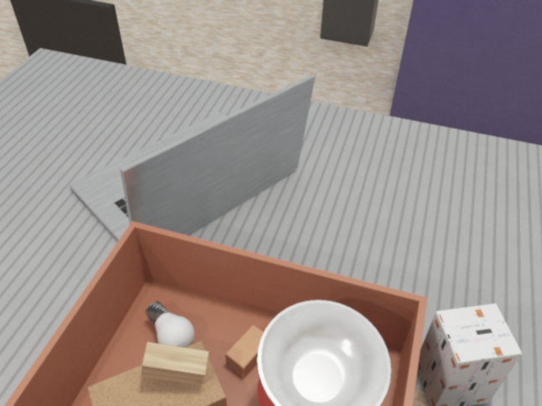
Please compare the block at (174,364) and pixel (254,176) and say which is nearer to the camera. the block at (174,364)
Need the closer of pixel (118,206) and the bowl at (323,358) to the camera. the bowl at (323,358)
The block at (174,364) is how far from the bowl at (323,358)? 17.2 centimetres
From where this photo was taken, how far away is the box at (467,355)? 59.5 centimetres
